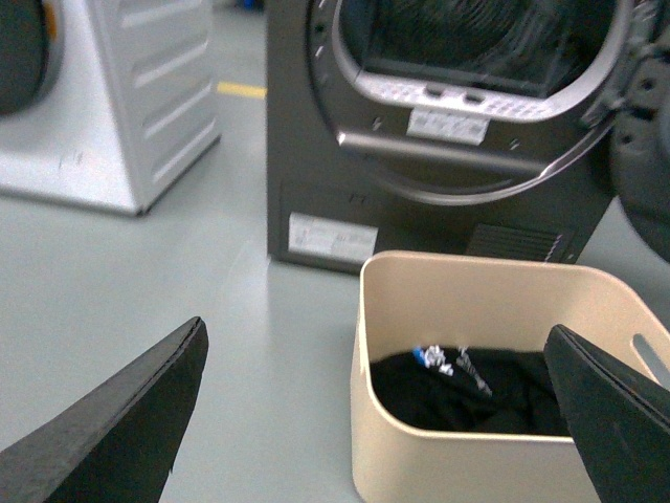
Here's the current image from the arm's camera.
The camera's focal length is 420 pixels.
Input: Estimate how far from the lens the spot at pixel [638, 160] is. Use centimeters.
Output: About 60 cm from the camera.
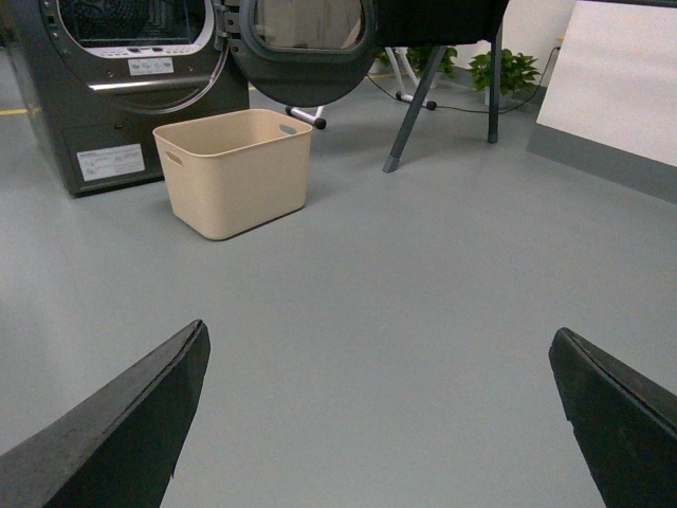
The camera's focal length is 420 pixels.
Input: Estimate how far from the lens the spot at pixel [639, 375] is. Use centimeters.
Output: About 8 cm from the camera.
